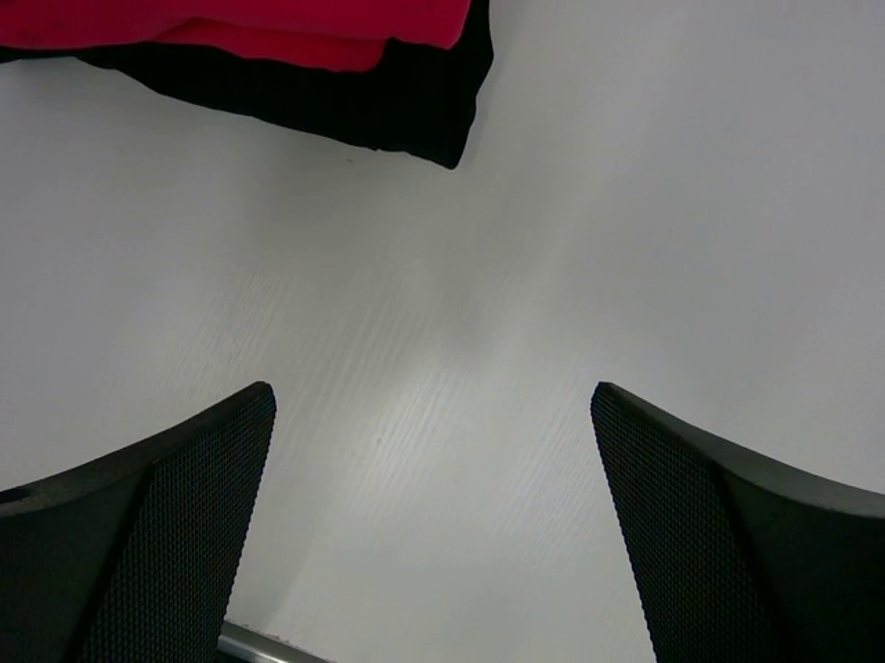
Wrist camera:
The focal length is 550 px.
- Horizontal alignment with the black t-shirt near [394, 104] requires moving which way, left or right?
- Looks like left.
- What forward distance along the tool axis separates the fingertips from the black t-shirt near [394, 104]? Give it in centimeters. Roughly is fine.
- 17 centimeters along the approach axis.
